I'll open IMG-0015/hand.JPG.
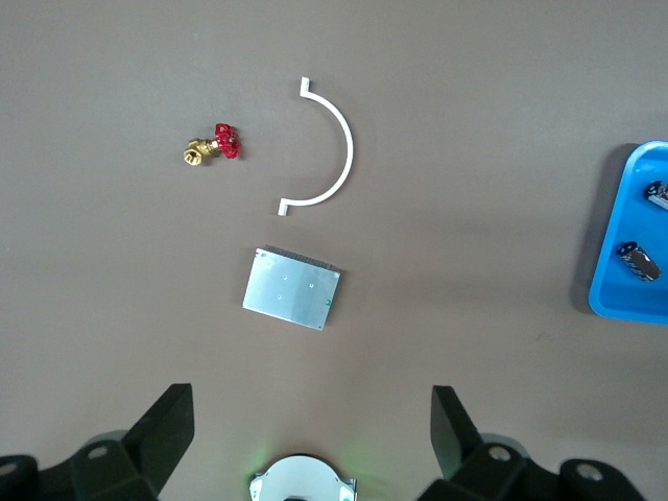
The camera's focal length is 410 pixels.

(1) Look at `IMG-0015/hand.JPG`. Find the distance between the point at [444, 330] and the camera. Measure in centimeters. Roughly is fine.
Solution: Roughly 66cm from the viewpoint.
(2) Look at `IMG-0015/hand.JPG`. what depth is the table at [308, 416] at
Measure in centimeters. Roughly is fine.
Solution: It's about 71cm away.
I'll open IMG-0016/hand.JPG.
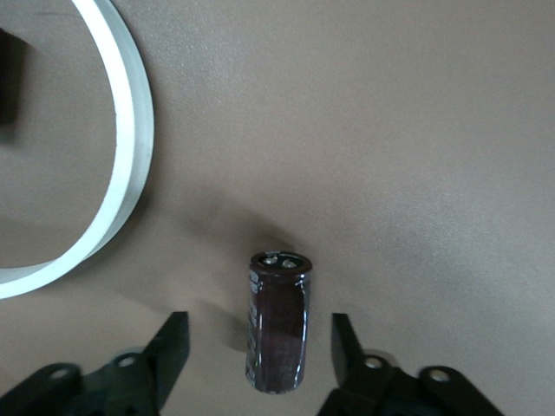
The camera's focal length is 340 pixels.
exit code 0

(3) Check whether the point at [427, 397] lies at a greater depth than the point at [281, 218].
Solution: No
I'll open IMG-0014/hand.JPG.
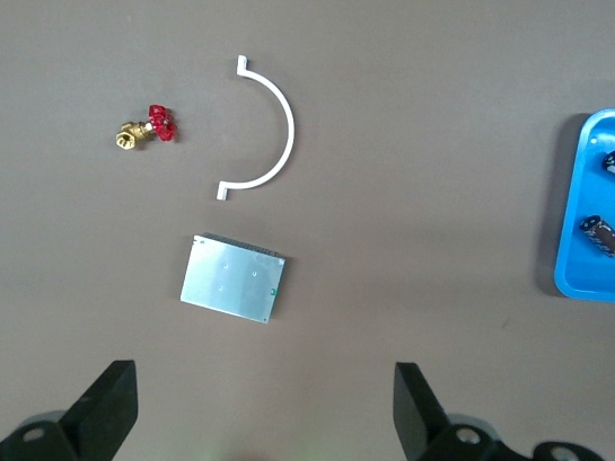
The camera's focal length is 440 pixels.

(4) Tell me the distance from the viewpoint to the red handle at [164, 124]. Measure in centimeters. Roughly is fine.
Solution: That's 57cm.
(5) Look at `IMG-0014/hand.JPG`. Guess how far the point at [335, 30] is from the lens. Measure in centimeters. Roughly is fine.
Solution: That's 59cm.
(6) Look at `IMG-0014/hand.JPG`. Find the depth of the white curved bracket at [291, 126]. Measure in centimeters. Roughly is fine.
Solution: Maybe 60cm.
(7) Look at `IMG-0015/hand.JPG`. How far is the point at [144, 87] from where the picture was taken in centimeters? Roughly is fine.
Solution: Approximately 59cm.
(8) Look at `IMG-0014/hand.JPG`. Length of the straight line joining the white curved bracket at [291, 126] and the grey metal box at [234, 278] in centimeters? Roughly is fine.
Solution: Just about 23cm.
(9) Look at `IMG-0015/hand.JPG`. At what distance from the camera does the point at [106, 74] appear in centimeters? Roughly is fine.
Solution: It's about 59cm away.
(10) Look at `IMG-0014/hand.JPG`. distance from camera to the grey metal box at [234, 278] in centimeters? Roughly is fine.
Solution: Maybe 61cm.
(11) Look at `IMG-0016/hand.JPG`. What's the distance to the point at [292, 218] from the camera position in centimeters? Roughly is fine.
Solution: 17cm, roughly.
